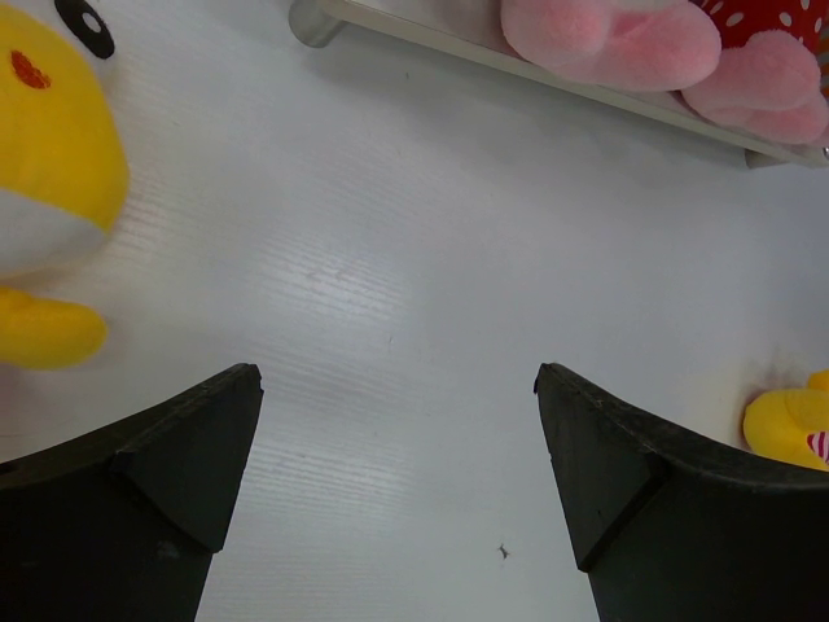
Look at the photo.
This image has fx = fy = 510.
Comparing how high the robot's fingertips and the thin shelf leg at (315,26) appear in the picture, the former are lower.
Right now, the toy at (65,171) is 125 mm from the gripper tips.
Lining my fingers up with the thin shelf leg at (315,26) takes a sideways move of 44 mm left.
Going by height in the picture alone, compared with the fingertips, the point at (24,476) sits lower.
